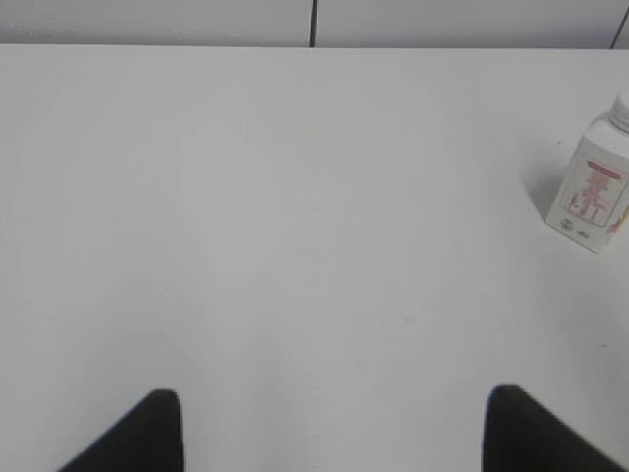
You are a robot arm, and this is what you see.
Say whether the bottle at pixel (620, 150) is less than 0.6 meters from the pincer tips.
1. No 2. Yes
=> 2
